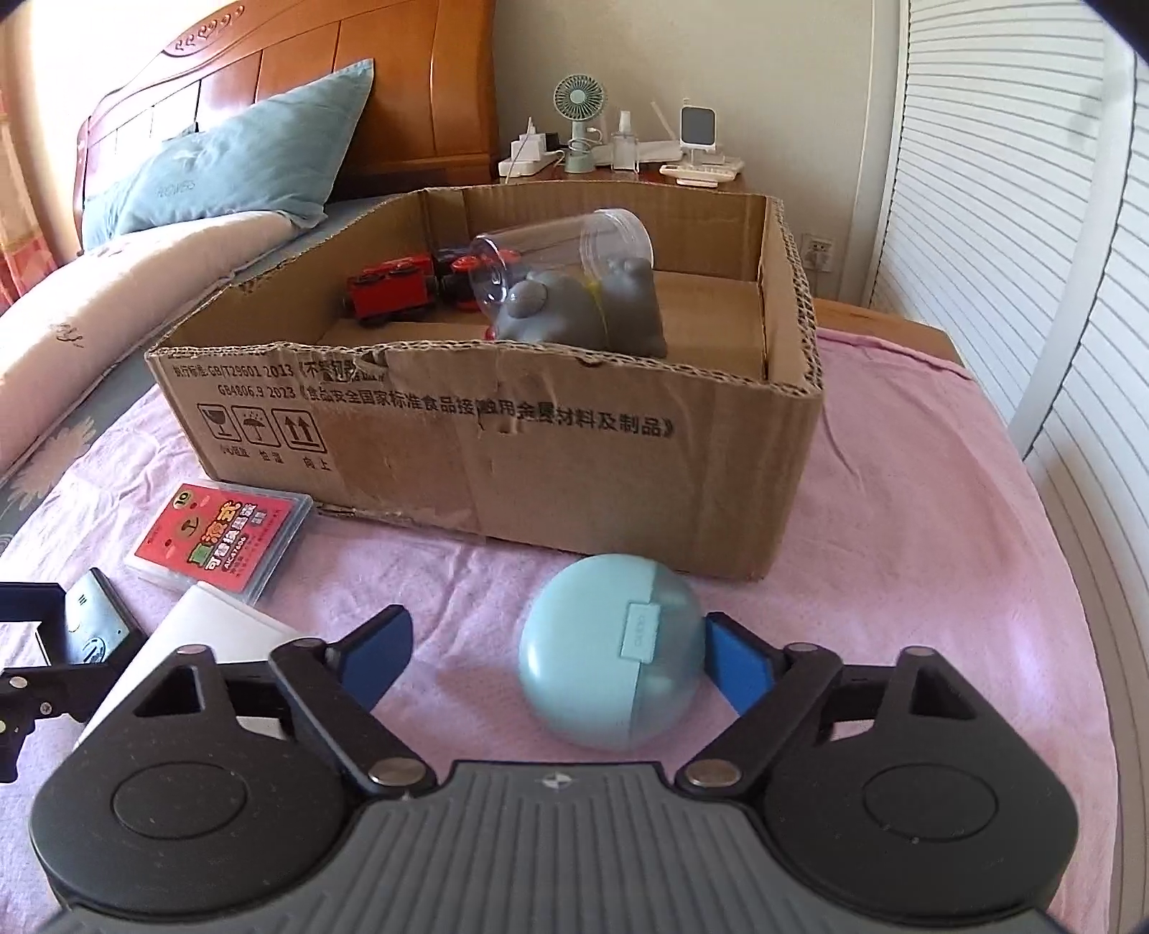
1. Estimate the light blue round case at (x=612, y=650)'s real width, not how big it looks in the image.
42 millimetres, roughly.
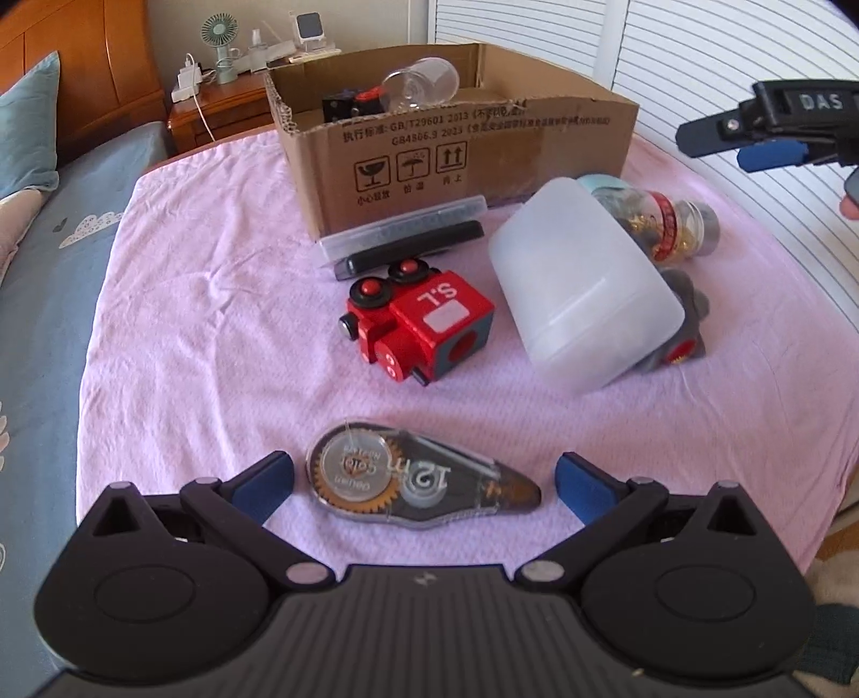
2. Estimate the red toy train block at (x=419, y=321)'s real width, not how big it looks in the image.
54 millimetres, roughly.
